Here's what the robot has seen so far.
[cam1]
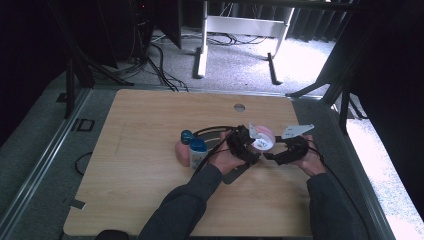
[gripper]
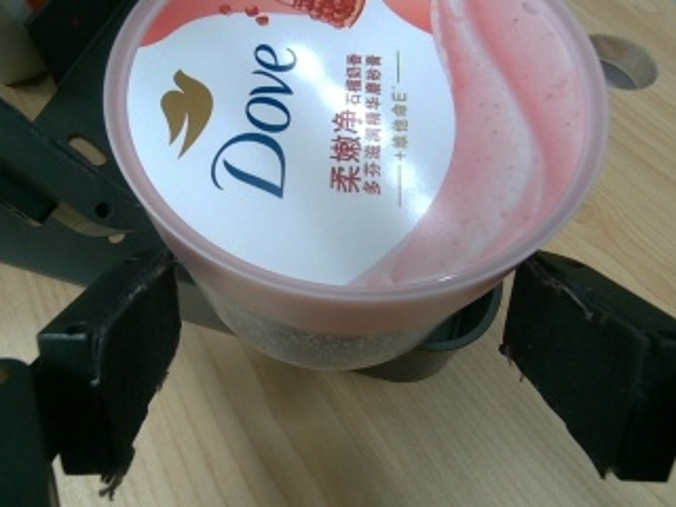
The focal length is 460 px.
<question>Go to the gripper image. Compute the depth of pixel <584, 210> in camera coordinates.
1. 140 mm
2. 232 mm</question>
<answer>2.</answer>
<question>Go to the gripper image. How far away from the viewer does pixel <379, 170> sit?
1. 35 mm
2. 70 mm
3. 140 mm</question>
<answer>2.</answer>
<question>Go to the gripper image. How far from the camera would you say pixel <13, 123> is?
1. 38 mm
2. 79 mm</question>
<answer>2.</answer>
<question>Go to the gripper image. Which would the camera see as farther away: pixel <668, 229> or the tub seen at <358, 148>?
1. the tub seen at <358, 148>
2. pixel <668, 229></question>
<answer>2.</answer>
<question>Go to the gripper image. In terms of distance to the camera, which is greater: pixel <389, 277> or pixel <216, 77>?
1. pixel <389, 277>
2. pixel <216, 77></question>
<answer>2.</answer>
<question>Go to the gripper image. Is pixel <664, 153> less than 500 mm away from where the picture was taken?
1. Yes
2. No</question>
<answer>1.</answer>
